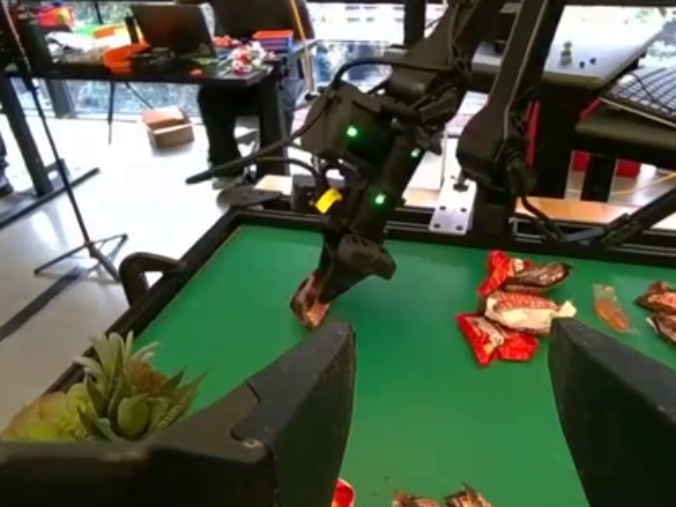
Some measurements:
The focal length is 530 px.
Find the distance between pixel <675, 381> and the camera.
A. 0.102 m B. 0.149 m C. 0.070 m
C
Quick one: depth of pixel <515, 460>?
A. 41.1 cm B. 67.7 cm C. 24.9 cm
A
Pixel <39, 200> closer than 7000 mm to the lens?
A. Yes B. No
A
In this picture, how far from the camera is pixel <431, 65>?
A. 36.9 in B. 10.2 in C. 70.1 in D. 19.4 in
D
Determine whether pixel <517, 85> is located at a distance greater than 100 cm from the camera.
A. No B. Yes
A
